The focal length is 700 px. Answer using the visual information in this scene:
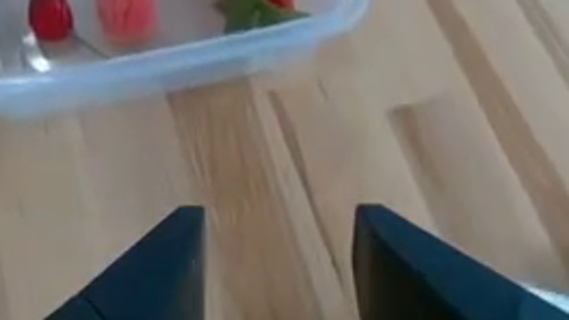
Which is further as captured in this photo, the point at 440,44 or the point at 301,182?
the point at 440,44

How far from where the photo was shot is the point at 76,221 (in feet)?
0.890

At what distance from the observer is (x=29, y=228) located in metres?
0.267

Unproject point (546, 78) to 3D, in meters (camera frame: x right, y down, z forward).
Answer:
(0.121, -0.038, 0.337)

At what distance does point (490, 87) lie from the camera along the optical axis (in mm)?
330

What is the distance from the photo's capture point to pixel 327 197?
0.294 m

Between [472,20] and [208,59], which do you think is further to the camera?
[472,20]

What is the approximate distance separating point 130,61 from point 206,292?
93 millimetres

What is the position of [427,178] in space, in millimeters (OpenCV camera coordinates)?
(59, 7, 305)

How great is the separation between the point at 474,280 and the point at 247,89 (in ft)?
0.771

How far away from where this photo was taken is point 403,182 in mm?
303

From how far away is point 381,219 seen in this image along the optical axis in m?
0.101

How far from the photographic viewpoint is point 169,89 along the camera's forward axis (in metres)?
0.302

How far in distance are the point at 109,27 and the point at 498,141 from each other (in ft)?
0.585

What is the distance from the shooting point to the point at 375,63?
1.067ft

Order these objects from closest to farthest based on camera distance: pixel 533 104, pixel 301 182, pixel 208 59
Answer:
1. pixel 208 59
2. pixel 301 182
3. pixel 533 104

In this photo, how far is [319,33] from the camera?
28.0cm

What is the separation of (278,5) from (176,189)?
99mm

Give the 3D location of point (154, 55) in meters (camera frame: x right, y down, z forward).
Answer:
(-0.050, -0.040, 0.261)

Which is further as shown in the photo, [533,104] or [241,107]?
[533,104]

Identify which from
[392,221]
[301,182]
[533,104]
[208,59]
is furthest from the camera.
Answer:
[533,104]

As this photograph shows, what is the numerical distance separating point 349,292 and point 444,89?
0.349 feet

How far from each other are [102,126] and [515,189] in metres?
0.177
